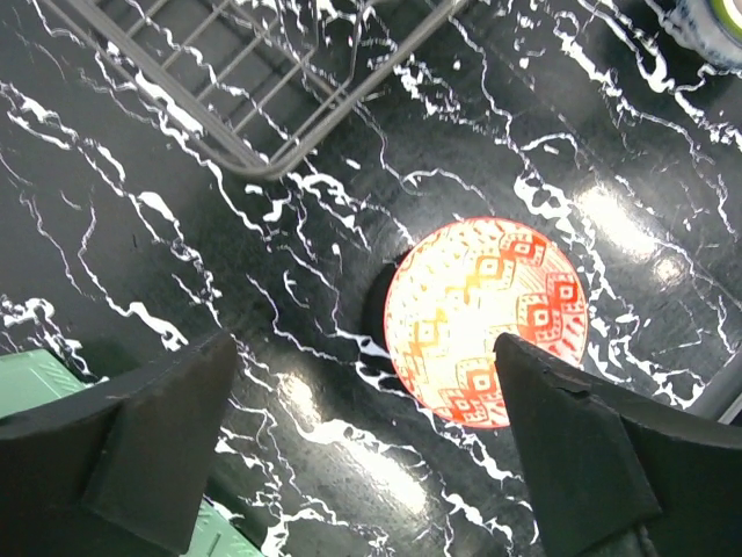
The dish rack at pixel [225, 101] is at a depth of 30.5 centimeters.
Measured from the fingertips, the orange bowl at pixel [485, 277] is 16.9 centimeters away.
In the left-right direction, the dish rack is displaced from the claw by 9.9 centimeters left.
